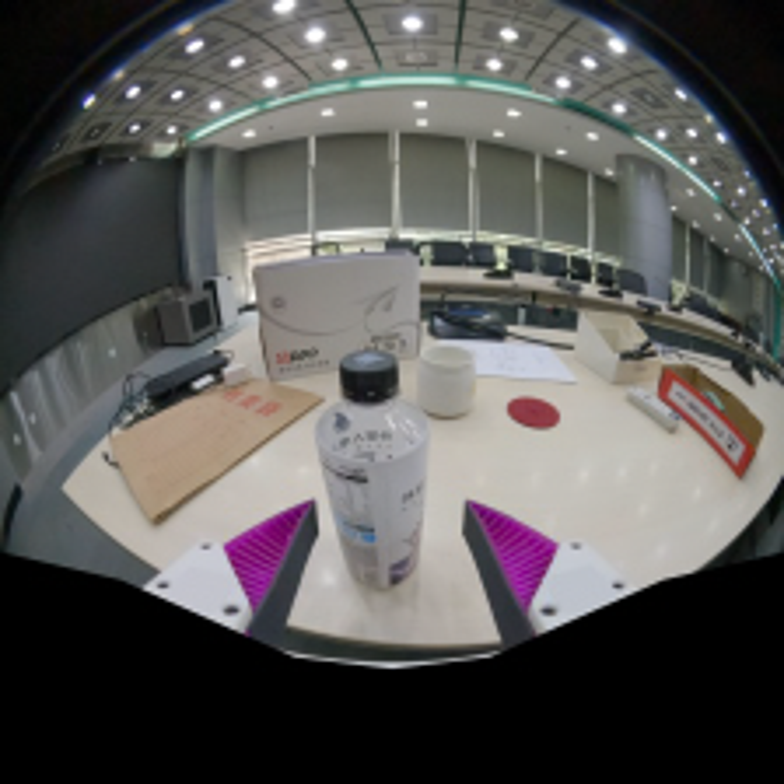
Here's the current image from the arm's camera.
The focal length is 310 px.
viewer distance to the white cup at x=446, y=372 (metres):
0.416
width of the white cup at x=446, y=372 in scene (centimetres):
8.0
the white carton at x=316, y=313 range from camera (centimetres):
53.4
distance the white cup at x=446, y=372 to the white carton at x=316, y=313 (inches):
10.6
